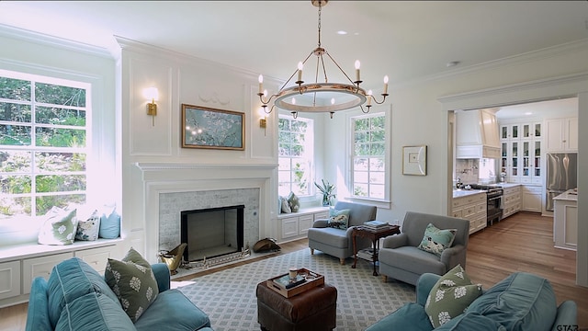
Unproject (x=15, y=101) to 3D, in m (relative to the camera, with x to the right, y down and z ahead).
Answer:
(-3.35, -0.77, 3.46)

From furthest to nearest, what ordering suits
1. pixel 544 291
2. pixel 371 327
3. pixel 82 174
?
pixel 82 174, pixel 371 327, pixel 544 291

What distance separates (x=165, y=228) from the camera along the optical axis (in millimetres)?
3984

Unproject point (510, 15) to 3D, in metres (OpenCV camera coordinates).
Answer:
(2.11, -1.47, 2.81)

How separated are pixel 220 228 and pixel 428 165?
144 inches

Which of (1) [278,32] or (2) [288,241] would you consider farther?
(2) [288,241]

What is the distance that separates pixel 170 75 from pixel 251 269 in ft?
9.63

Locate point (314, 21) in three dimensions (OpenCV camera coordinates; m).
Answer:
(0.21, -1.48, 2.95)

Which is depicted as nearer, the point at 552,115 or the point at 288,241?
the point at 288,241

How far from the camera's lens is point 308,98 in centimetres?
634

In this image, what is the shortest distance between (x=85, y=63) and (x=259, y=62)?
7.54 feet

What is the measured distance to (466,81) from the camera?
4445mm

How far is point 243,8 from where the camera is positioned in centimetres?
275

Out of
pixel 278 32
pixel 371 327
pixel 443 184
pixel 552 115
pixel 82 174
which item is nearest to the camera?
pixel 371 327

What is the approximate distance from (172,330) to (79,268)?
0.70m

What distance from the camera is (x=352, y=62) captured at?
4184 mm

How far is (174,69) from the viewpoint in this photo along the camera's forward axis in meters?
4.03

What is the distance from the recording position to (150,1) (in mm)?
2627

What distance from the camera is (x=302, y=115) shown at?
627 centimetres

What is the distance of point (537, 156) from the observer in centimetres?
815

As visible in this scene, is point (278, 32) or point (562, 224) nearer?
point (278, 32)

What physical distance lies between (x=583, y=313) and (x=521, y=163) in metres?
6.95

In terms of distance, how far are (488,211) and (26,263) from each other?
7998 mm
